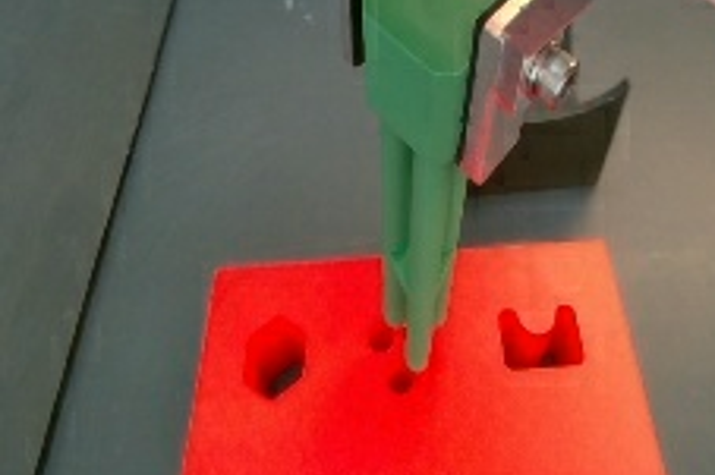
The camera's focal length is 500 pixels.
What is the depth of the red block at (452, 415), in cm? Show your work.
Physical span ~ 22.6 cm
Opposite edges: (193, 415), (647, 415)
Span in pixels = 647 - 193 = 454 px
Depth = focal length * physical span / span in pixels = 500 * 22.6 / 454 = 24.9 cm
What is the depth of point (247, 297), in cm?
28.0
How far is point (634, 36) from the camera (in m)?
0.438
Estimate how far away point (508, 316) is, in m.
0.271
